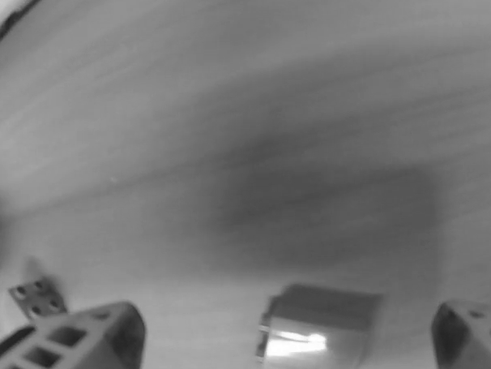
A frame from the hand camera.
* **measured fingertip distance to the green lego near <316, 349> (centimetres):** 3.3
